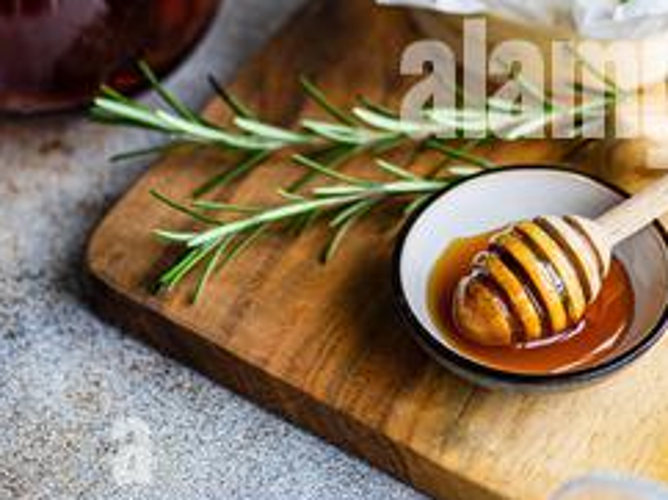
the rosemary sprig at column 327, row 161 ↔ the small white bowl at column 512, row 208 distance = 6 centimeters.
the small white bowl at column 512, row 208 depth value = 67 centimeters.
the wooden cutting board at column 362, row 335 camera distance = 65 centimeters.
